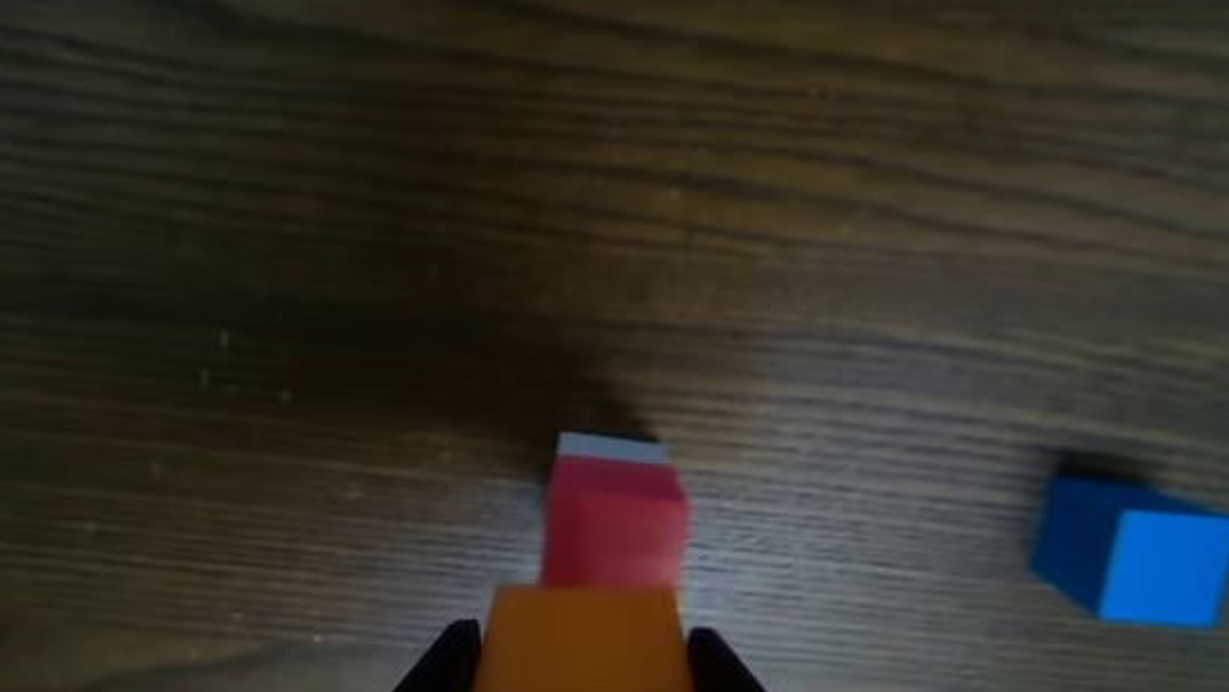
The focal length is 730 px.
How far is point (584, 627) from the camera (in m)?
0.091
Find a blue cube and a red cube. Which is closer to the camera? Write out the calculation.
Blue cube: at (1137, 557), depth: about 16.0 cm
Red cube: at (617, 521), depth: about 13.2 cm
Depths: 13.2 < 16.0
Closer: red cube
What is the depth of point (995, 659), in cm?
19.2
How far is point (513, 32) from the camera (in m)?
0.167
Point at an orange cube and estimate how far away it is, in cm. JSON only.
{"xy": [579, 688], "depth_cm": 8.1}
